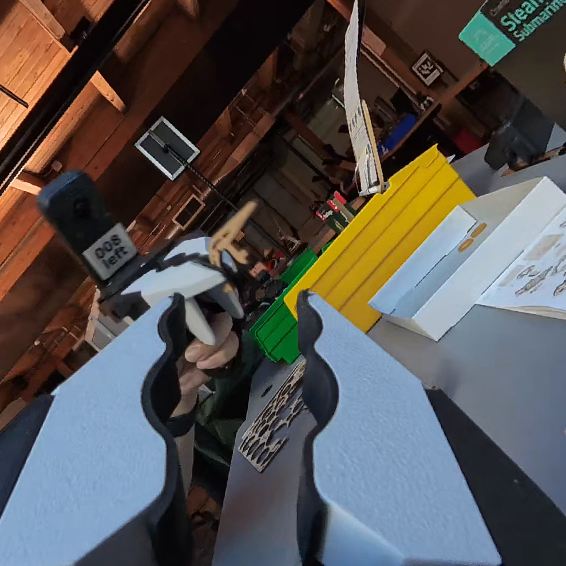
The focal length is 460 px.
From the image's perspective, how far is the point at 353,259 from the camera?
63.1 cm

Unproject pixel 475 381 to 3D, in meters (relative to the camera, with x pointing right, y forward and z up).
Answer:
(0.136, 0.336, -0.074)

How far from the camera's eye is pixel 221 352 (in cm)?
34.5

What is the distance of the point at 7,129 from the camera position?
4212 millimetres

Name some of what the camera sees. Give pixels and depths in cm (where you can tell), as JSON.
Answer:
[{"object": "laser-cut wooden sheet", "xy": [272, 419]}, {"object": "white box", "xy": [465, 255]}, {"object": "yellow bin", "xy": [382, 237], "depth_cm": 63.5}]

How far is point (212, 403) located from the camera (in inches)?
43.77

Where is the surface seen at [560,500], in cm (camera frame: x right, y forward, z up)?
(12.2, 20.5, -9.9)

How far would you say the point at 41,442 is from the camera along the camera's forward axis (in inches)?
2.99

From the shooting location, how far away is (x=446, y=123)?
509.6 cm

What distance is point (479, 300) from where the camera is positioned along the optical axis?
43.3 centimetres

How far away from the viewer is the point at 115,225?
363 mm
